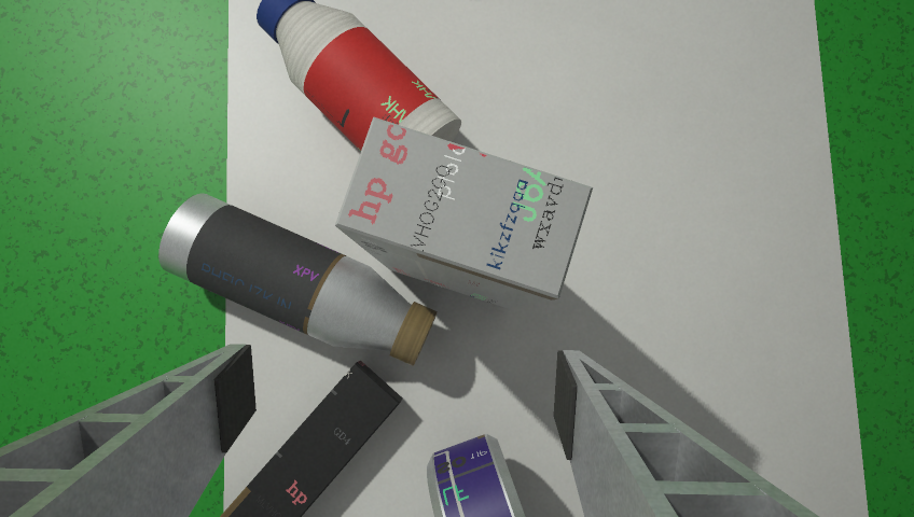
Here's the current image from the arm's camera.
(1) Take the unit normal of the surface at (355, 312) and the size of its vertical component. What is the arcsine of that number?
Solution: 71 degrees.
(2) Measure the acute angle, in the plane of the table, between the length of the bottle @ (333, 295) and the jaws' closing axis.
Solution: 23 degrees.
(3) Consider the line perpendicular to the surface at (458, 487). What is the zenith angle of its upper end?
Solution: 51 degrees.
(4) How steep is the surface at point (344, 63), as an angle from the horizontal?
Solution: 4 degrees.
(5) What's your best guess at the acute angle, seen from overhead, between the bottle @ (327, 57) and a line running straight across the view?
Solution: 45 degrees.
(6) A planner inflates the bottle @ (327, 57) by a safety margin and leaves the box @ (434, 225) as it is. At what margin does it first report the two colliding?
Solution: 0.4 inches.
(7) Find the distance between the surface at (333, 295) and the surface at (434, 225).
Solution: 4.7 inches.
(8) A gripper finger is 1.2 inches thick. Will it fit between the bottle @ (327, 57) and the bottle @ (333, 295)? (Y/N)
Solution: Y.
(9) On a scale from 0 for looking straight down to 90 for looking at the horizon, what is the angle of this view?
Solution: 6 degrees.
